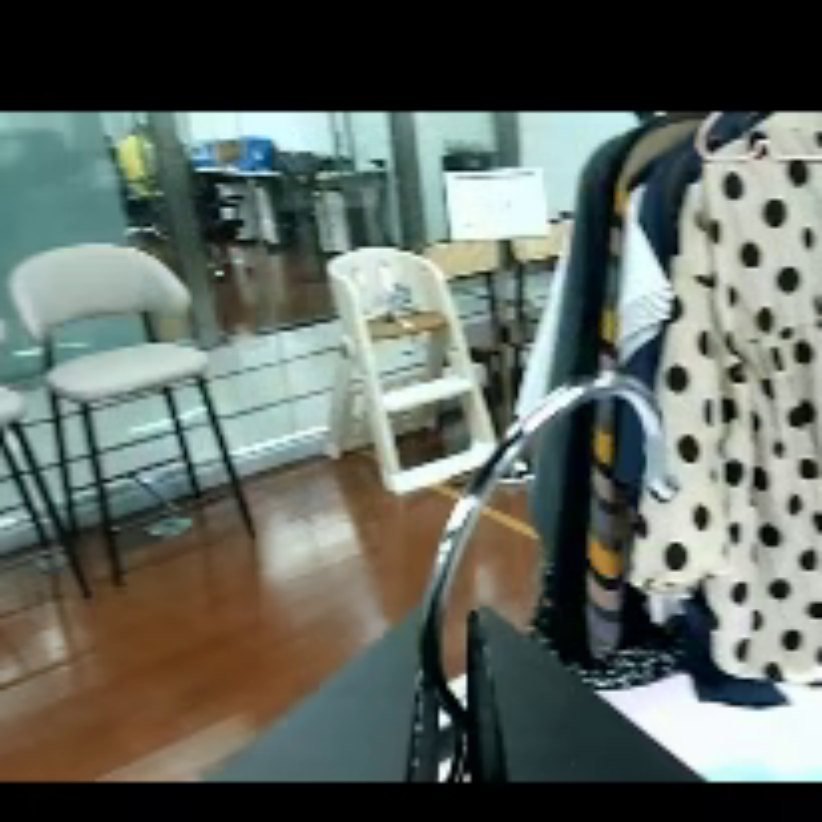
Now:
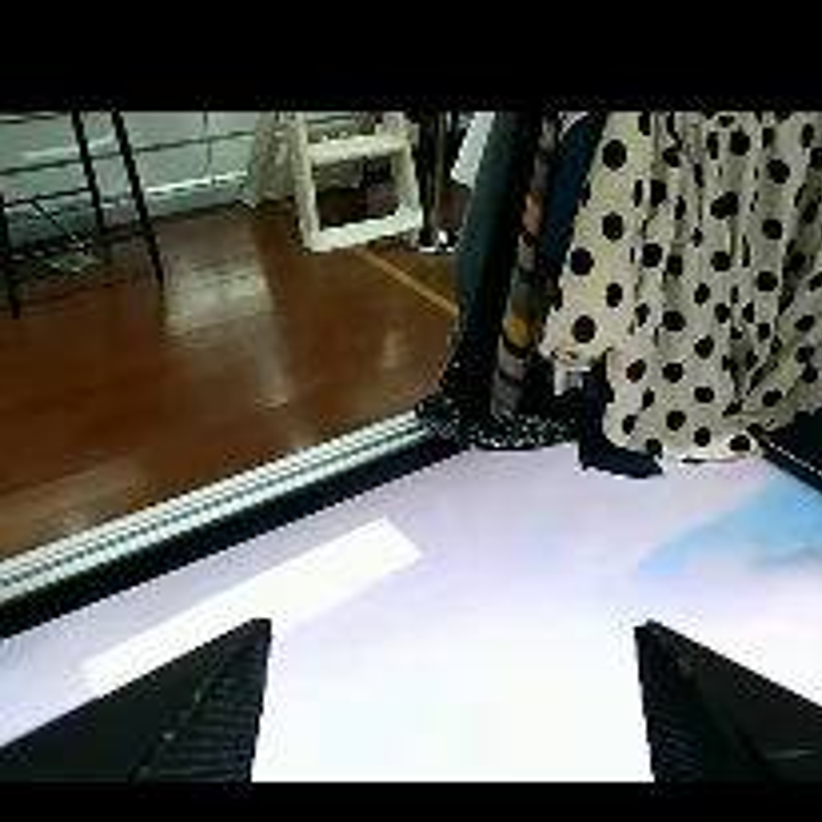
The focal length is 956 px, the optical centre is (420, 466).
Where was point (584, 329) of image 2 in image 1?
[676, 556]
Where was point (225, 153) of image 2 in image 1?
[306, 411]
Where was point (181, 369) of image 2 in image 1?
[275, 623]
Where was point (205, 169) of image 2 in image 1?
[288, 427]
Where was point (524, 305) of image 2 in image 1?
[608, 535]
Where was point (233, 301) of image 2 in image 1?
[323, 549]
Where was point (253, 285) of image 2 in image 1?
[341, 532]
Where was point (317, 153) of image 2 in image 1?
[391, 401]
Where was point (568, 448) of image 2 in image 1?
[680, 682]
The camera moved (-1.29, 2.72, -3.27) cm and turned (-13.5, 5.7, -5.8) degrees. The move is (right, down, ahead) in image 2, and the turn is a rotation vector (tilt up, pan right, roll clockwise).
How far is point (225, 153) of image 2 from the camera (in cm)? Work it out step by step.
Same point in image 1: (306, 411)
Lens distortion: small
Corrected for the turn = (306, 411) rotated by (13.5, -5.7, 5.8) degrees = (219, 157)
Shift in x = 219 - 225 = -6 px, too small to triangulate
Estimated depth ≈ 392.8 cm
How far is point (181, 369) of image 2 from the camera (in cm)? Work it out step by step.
Same point in image 1: (275, 623)
Lens distortion: small
Corrected for the turn = (275, 623) rotated by (13.5, -5.7, 5.8) degrees = (173, 377)
Shift in x = 173 - 181 = -8 px, too small to triangulate
Estimated depth ≈ 275.4 cm
